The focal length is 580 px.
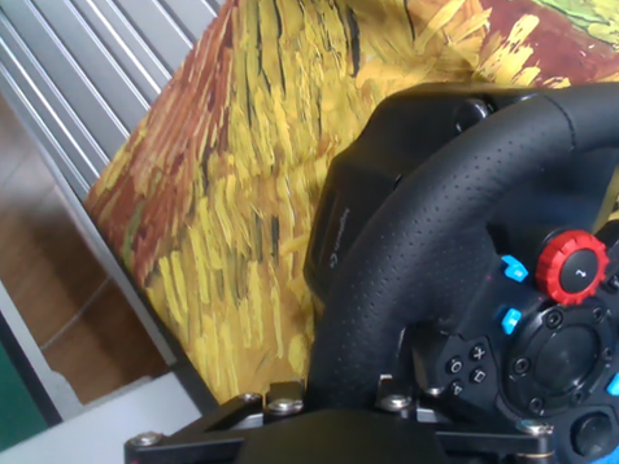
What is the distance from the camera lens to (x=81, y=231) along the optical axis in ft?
5.15

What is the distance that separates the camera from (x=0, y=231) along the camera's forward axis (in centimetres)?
169.7

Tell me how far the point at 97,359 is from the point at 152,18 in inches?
48.16

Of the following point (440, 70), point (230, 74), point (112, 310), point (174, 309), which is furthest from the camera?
point (112, 310)

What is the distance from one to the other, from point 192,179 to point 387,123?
9.39 inches

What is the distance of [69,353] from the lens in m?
1.64

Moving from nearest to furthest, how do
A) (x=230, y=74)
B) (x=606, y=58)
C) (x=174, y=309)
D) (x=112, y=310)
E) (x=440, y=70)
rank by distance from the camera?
(x=606, y=58)
(x=440, y=70)
(x=230, y=74)
(x=174, y=309)
(x=112, y=310)

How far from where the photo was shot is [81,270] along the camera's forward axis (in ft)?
5.23

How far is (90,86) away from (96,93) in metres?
0.01

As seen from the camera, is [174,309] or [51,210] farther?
[51,210]

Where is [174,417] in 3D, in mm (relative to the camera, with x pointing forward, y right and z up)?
(695, -155, -215)

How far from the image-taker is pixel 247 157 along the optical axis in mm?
548

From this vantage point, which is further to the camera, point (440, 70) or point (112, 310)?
point (112, 310)

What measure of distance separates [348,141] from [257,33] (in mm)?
130

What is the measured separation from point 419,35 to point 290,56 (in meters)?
0.12

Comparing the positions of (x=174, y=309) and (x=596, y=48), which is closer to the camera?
(x=596, y=48)

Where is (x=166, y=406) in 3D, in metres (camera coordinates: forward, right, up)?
(0.698, -0.165, -0.203)

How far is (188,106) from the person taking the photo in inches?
22.43

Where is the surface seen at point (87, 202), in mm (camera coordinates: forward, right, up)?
(635, -232, 31)

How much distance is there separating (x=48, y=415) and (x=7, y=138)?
106.8 centimetres

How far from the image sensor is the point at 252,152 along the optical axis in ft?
1.79

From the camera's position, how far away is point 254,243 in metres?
0.56

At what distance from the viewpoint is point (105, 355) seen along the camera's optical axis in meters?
1.60
